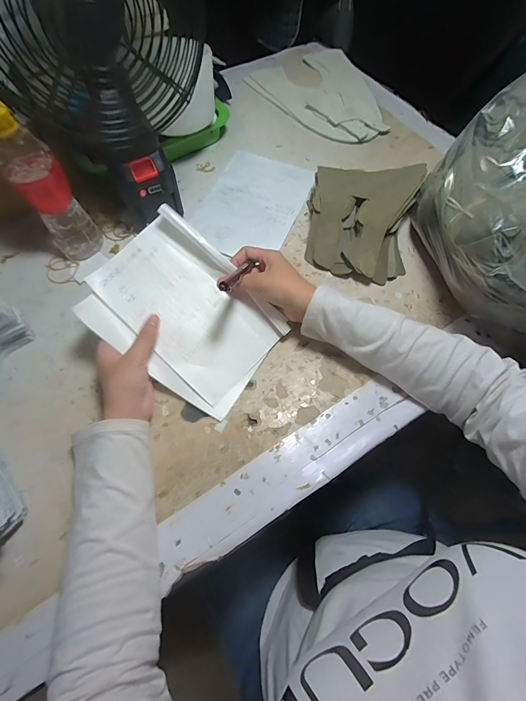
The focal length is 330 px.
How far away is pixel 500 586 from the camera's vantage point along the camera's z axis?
0.669 ft

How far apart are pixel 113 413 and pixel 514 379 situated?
0.39 metres

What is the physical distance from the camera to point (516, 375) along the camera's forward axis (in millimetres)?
331

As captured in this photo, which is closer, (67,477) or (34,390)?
(67,477)

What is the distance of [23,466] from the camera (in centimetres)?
36.1

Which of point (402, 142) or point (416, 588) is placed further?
point (402, 142)

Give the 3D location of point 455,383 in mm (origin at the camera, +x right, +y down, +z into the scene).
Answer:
(198, 34, 345)

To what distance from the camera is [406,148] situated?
579 mm

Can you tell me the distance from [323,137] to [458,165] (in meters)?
0.30

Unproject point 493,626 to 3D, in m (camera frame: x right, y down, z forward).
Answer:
(0.128, 0.153, 0.185)

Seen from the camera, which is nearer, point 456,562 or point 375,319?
point 456,562

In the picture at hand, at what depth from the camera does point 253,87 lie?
25.38 inches

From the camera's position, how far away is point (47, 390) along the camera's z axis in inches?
15.57

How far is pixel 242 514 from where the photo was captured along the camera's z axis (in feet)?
1.11

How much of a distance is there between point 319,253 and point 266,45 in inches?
43.51

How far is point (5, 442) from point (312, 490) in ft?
1.12

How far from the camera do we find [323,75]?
64.5 centimetres

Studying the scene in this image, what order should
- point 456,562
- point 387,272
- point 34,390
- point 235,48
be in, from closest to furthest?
point 456,562 < point 34,390 < point 387,272 < point 235,48

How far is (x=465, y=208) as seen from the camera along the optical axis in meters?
0.35

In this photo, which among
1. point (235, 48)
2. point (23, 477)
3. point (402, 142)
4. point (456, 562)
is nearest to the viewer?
point (456, 562)

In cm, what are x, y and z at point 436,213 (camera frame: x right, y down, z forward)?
(20.2, -15.9, 38.9)

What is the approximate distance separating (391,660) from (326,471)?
0.534 ft
